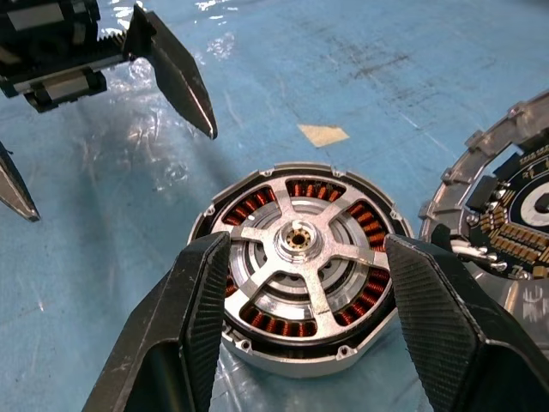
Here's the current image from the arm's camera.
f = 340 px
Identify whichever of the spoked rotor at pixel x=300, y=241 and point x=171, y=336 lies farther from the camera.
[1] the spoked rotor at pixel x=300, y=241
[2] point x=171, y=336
1
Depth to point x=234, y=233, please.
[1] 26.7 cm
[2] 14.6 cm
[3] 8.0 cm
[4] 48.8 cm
2
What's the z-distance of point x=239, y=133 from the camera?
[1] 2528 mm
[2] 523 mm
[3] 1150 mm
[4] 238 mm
4
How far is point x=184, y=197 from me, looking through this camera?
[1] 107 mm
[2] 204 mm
2
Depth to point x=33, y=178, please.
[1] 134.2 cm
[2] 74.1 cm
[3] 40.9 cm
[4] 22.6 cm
4
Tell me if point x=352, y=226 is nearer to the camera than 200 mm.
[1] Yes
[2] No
1
